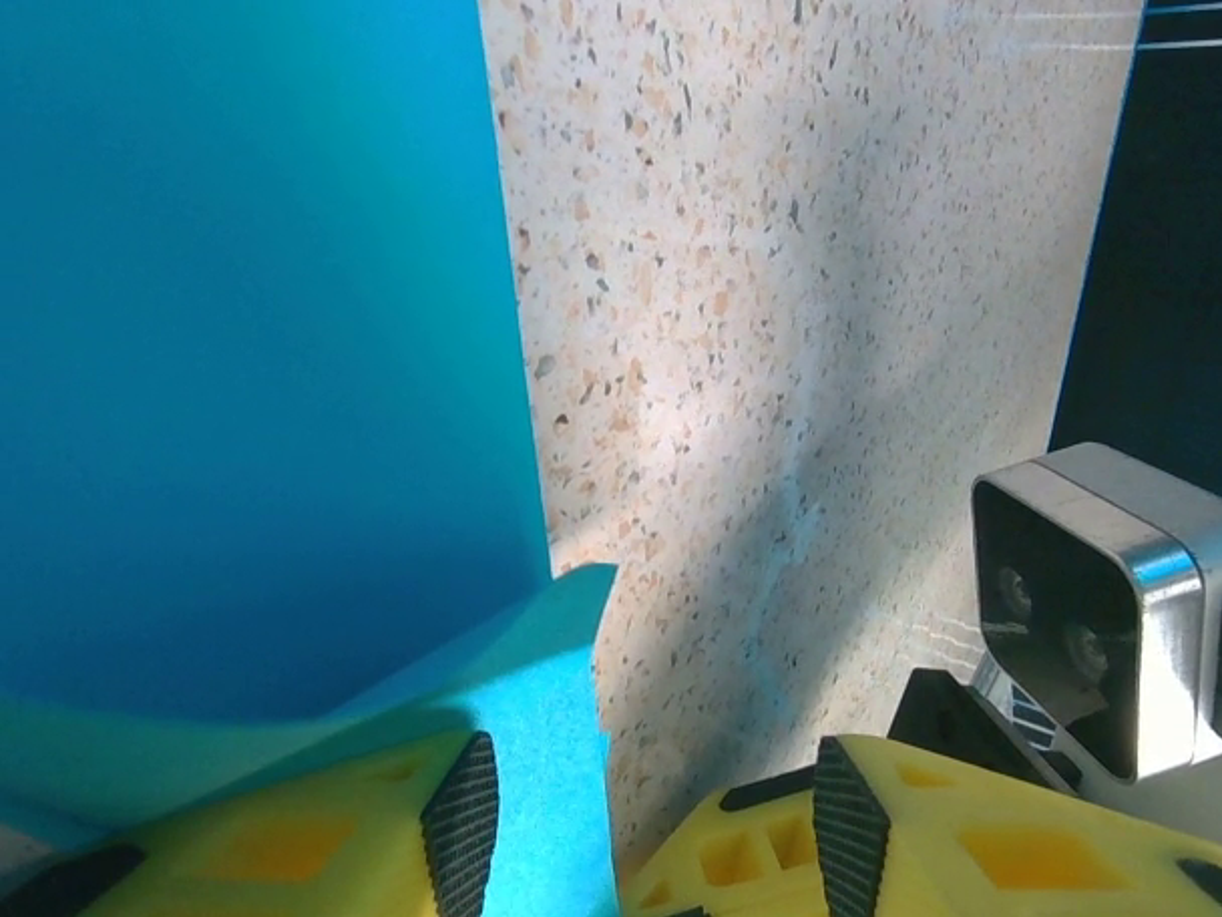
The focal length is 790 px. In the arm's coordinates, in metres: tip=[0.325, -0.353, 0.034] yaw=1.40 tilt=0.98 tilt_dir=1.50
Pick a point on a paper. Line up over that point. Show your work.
Paper: pixel (533, 785)
Where the gripper would land: (553, 719)
Gap right in the picture ≈ -0.005 m
Gap up in the picture ≈ -0.008 m
Picture right, in the arm's axes = (cos(yaw), sin(yaw)) = (cos(1.40), sin(1.40)) = (0.170, 0.985)
Picture up, in the arm's axes = (-sin(yaw), cos(yaw)) = (-0.985, 0.170)
Move = gap right × picture right + gap up × picture up = -0.005 × (0.170, 0.985) + (-0.008) × (-0.985, 0.170) = (0.007, -0.006) m
Target = tip + move = (0.325, -0.353) + (0.007, -0.006) = (0.332, -0.359) m
Distance to move = √(0.007² + (-0.006)²) = 0.009 m
Lined up already (within 0.02 m)? 0.009 < 0.02, so yes
